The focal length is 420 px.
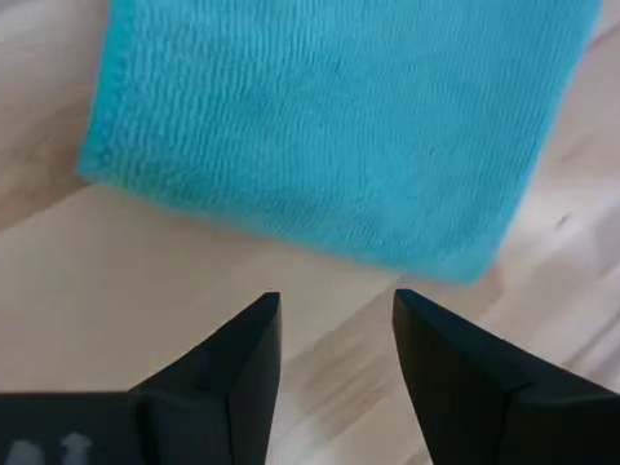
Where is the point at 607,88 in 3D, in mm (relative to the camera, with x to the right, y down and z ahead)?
(149, -72, 214)

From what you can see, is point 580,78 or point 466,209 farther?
point 580,78

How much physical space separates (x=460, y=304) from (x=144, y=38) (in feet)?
0.542

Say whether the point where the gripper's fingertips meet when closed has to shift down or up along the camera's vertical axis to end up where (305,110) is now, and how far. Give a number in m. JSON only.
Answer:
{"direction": "up", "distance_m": 0.058}

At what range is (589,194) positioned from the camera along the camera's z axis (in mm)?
226

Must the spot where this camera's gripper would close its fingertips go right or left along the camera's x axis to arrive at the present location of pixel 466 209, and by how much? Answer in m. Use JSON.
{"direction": "right", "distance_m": 0.055}

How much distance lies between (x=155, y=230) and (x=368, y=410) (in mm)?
120

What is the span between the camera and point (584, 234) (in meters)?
0.232

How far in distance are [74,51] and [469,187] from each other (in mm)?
140

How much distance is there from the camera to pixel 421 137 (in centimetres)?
15.2

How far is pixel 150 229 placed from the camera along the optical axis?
0.398 feet

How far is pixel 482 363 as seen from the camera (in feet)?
0.218

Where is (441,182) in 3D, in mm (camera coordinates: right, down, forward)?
(50, -19, 161)

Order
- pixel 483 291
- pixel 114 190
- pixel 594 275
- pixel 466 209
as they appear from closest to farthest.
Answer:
pixel 114 190, pixel 466 209, pixel 483 291, pixel 594 275

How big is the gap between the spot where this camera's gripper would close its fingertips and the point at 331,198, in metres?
0.045

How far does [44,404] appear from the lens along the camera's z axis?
34mm

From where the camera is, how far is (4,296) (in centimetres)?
10.7

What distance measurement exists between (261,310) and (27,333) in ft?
0.232

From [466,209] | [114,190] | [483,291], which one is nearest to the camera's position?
[114,190]

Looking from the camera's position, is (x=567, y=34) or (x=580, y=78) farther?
(x=580, y=78)

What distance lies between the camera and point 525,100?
0.530 feet

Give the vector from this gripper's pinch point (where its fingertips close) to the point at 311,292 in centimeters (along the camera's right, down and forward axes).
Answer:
(-0.6, 0.2, 4.4)

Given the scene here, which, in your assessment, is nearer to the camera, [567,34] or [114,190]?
[114,190]

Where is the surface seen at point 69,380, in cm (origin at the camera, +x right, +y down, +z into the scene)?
(-7.1, 4.3, 11.9)

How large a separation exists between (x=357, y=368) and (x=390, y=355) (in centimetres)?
1.8

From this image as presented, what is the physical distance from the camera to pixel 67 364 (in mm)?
118

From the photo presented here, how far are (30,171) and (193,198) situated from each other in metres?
0.042
